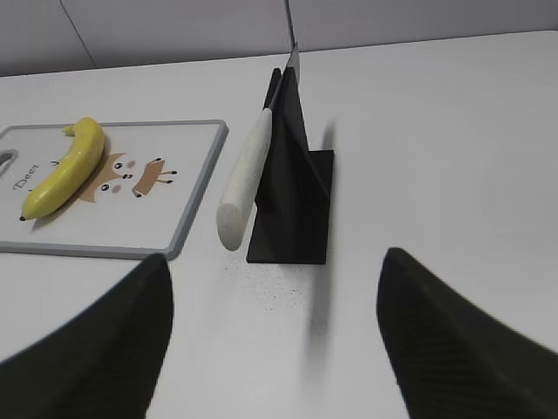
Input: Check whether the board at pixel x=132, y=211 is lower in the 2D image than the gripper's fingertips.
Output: No.
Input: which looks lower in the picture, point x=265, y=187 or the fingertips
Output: The fingertips.
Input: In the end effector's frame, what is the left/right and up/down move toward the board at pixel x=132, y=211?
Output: Left 160 millimeters; down 151 millimeters.
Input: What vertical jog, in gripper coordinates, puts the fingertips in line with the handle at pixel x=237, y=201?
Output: Down 43 millimeters.
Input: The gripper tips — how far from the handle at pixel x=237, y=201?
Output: 153 millimeters.
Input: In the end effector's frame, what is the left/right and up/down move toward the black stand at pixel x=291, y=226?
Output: Right 18 millimeters; down 121 millimeters.
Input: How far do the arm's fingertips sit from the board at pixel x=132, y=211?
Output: 411 millimeters.
